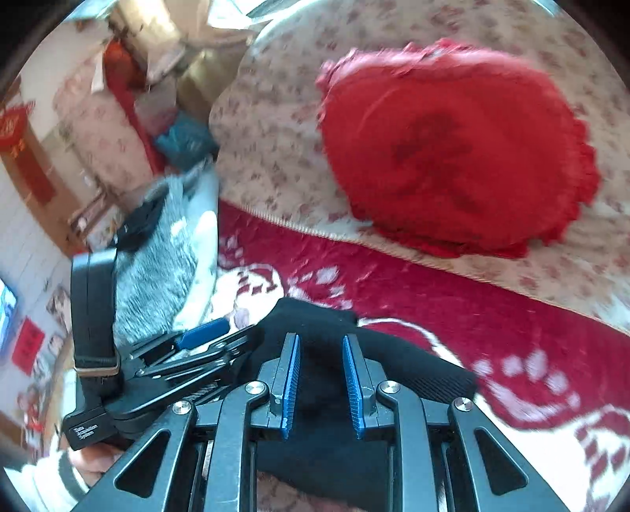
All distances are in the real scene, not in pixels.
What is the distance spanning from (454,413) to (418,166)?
27.5 centimetres

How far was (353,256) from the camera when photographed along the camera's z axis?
32.5cm

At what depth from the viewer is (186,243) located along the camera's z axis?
42.0cm

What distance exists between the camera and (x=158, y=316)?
0.36 metres

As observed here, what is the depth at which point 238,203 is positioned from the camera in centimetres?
52.1

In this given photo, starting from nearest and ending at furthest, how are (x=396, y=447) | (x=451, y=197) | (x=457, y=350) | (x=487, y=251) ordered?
(x=396, y=447), (x=457, y=350), (x=451, y=197), (x=487, y=251)

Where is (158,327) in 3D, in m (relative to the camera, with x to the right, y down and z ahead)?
(-0.277, 0.085, 0.357)

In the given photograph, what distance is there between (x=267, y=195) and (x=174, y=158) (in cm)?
53.1

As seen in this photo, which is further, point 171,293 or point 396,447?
point 171,293

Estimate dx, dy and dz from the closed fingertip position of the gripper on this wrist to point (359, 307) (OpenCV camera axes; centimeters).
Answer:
(4.6, -0.5, 13.3)

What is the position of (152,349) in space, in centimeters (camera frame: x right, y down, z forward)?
(-13.2, 5.7, 15.8)

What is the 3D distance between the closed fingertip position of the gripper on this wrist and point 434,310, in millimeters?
152

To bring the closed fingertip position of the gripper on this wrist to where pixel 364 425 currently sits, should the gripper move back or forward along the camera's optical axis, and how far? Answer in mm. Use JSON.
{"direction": "back", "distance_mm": 64}

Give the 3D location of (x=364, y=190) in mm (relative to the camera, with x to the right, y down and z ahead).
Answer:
(69, -128, 329)

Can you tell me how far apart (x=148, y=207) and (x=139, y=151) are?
3.006ft

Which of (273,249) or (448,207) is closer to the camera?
(448,207)

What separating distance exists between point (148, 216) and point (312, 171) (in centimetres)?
36.6

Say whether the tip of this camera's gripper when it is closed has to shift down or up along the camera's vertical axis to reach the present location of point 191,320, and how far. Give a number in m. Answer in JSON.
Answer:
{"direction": "down", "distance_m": 0.033}

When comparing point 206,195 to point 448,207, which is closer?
point 448,207

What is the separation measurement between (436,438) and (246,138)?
0.73m

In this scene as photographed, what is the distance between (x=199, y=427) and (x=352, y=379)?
0.06 meters

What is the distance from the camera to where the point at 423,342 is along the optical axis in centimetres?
20.7

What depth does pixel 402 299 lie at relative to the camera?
0.25m

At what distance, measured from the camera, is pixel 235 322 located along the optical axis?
0.34 m

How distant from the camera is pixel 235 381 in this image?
134 millimetres

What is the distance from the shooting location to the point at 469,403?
63 millimetres

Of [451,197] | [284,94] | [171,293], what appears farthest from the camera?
[284,94]
